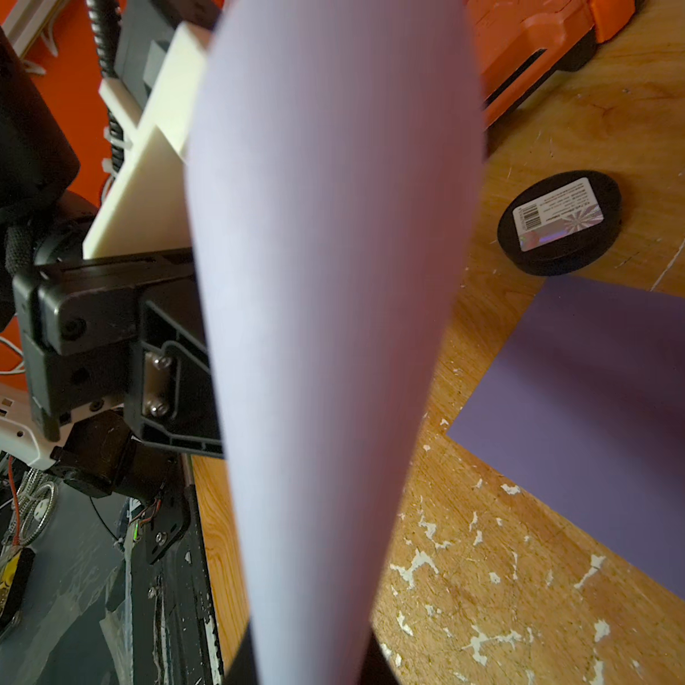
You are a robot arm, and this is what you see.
What's the left-right separation from the fingertips to the purple paper at pixel [641, 407]? Answer in centimeters. right 19.6
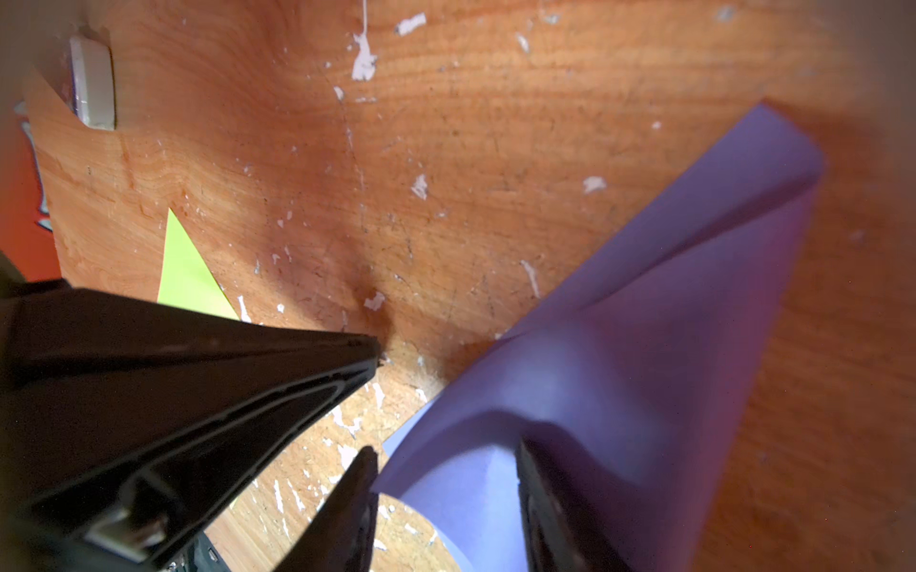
What's the left-right separation from the fingertips to the paper at pixel [618, 376]? Answer in centimeters. right 4.0
